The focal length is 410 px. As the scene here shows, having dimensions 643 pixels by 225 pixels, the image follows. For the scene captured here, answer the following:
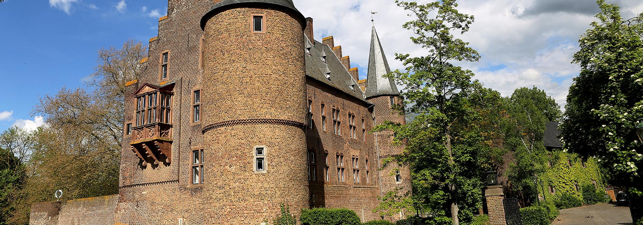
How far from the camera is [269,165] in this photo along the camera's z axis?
622 inches

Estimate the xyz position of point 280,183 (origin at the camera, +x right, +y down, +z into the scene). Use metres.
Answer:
(-1.58, 2.71, 15.75)

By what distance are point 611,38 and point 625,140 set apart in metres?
4.07

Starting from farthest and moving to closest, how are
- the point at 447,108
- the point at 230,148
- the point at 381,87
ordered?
the point at 381,87 > the point at 447,108 > the point at 230,148

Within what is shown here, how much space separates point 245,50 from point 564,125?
46.2 feet

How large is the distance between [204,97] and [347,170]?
10.1 meters

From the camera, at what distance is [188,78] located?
69.1ft

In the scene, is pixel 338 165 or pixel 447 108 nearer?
pixel 447 108

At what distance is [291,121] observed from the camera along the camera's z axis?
16891 millimetres

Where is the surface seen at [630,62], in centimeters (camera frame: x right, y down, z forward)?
(1086, -175, 1449)

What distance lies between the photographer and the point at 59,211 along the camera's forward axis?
2464 cm

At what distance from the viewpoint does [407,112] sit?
1952 cm

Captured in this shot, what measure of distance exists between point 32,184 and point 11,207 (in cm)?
591

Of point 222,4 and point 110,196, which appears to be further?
point 110,196

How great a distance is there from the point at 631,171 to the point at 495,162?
15899 millimetres

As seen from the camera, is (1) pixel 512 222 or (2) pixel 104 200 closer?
(1) pixel 512 222

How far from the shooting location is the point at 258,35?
1736 centimetres

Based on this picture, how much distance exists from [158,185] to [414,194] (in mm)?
15126

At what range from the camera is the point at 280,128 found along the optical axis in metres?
16.5

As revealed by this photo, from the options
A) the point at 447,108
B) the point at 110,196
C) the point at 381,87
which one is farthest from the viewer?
the point at 381,87

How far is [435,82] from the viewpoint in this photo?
1830 centimetres

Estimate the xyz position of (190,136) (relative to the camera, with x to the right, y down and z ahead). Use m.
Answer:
(-6.32, 1.14, 19.83)

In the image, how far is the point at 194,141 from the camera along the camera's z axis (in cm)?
1956
